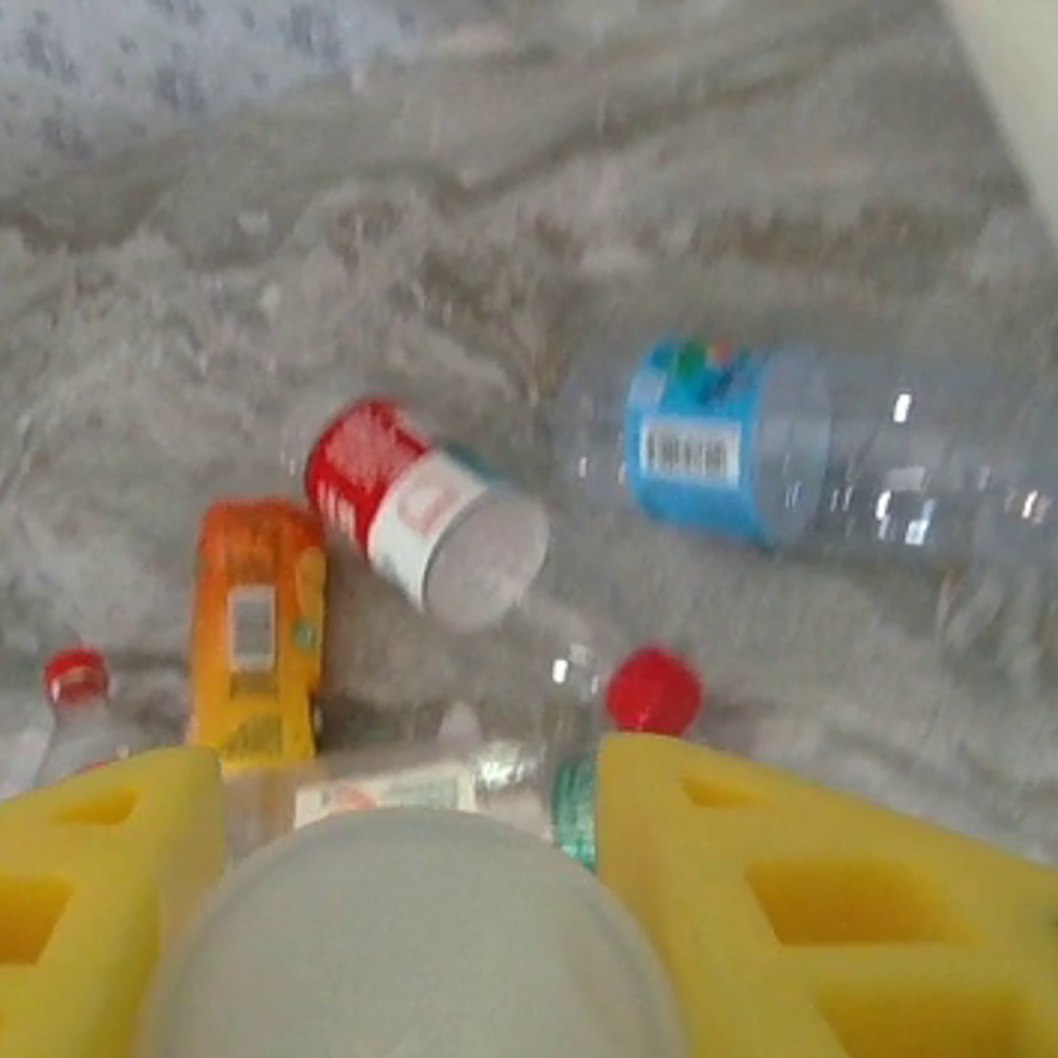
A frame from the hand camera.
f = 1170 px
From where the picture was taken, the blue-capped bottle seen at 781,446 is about 0.385 meters away.
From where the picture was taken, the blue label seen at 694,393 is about 0.402 meters away.
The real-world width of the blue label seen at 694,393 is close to 0.045 meters.
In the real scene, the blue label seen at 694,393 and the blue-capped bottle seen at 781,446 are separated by 0.035 meters, point to point.
